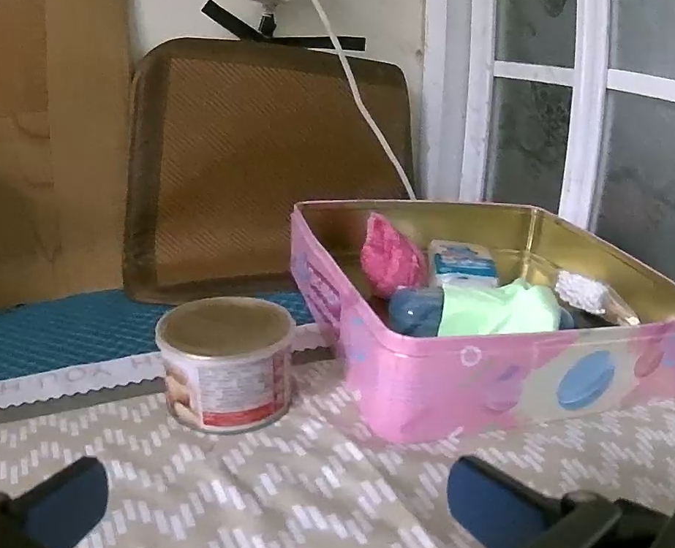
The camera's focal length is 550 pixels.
How far are point <430, 297> and point <308, 6> from each other? In cm, please. No need to be exact.
=> 41 cm
Are the camera and point <620, 133> separated by more than 40 cm?
=> yes
If I'm looking through this camera, how far away is point <654, 373>? In cm, please. No need to be exact.
=> 33 cm
Checking: how far is point <200, 421> from my camera right now? In cm, please. No need to be exact.
=> 29 cm
How far are point <654, 373> and point <287, 93> from each other? In cm, please. No need to be exact.
=> 45 cm
